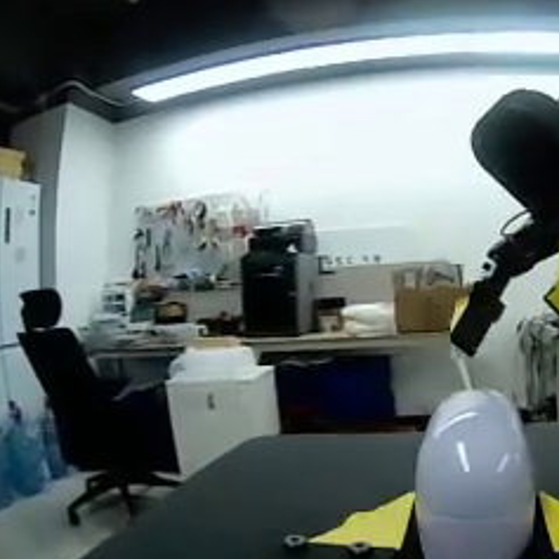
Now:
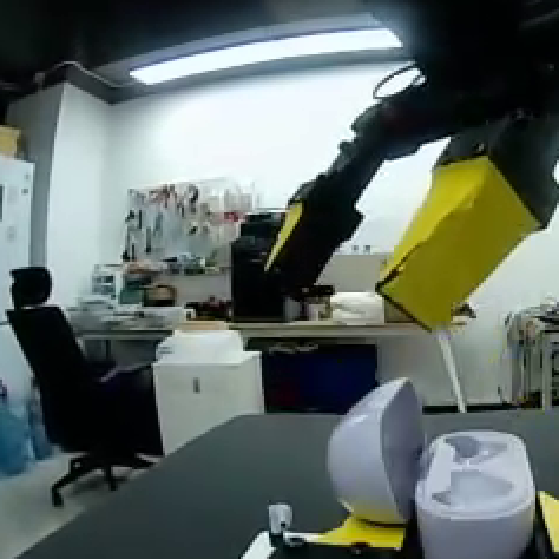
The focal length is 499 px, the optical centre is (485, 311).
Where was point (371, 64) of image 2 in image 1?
[373, 75]
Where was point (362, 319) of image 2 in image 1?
[374, 330]
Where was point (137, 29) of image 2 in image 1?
[139, 47]
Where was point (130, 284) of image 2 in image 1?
[141, 301]
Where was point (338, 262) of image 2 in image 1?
[349, 273]
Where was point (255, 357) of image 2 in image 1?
[269, 371]
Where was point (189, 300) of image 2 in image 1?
[201, 316]
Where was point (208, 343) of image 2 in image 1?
[221, 359]
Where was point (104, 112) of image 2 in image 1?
[109, 131]
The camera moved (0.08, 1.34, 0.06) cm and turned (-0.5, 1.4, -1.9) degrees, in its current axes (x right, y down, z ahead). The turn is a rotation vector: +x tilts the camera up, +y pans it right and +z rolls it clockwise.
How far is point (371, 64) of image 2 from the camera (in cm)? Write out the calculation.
Match in image 1: (373, 75)
Lens distortion: too large to triangulate
Estimated depth ≈ 308.6 cm
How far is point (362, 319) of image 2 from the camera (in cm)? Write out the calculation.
Match in image 1: (374, 330)
Lens distortion: small
Corrected for the turn = (374, 330) rotated by (0.5, -1.4, 1.9) degrees = (361, 322)
Parallax in y = 322 - 319 = 3 px, too small to triangulate
Estimated depth ≈ 253.3 cm
